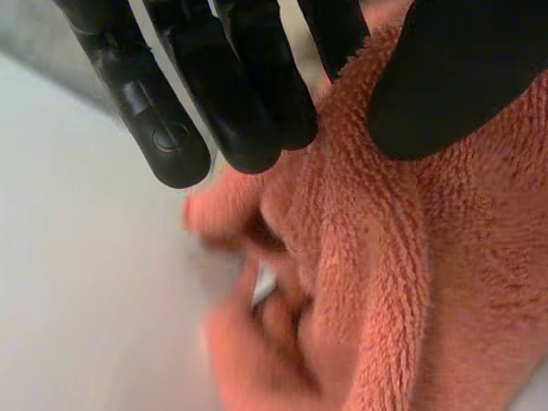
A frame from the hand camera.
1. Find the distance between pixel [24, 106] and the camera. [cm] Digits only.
41.9
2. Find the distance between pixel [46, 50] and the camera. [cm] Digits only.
47.6
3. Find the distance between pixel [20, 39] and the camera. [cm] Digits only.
47.0
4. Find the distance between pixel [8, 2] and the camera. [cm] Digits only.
45.6
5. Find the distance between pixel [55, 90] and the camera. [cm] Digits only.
45.5
